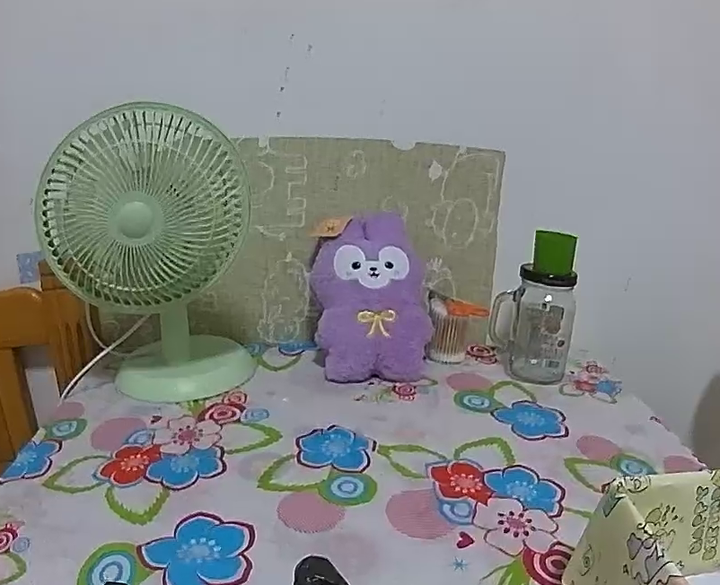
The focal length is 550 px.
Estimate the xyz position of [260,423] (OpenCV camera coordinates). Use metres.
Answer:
(-0.099, 0.129, 0.534)

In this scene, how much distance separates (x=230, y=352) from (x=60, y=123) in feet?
1.333

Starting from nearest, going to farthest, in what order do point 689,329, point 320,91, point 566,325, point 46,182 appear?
point 46,182, point 566,325, point 320,91, point 689,329

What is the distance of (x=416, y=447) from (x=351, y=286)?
0.223 m

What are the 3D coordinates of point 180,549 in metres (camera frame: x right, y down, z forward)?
(-0.129, 0.176, 0.345)

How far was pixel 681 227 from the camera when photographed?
0.776 m

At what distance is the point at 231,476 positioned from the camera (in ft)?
1.454

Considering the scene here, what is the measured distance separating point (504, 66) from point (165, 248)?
0.504 meters

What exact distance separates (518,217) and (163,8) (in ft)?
1.842

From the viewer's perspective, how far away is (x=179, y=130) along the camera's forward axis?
0.484m

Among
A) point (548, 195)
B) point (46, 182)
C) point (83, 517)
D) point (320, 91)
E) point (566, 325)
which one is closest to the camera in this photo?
point (83, 517)

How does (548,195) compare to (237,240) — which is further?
(548,195)

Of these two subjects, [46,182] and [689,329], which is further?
[689,329]

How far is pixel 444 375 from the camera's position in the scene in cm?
67.0

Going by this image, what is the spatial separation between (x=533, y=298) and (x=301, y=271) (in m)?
0.307

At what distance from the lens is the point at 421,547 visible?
360 millimetres

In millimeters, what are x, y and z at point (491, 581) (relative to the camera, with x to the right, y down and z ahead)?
(90, 189, 325)

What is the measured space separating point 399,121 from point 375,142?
42mm

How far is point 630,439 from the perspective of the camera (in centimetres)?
53.1

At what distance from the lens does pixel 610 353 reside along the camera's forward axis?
32.22 inches

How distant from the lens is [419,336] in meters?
0.654

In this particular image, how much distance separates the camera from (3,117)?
2.118ft

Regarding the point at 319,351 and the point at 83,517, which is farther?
the point at 319,351
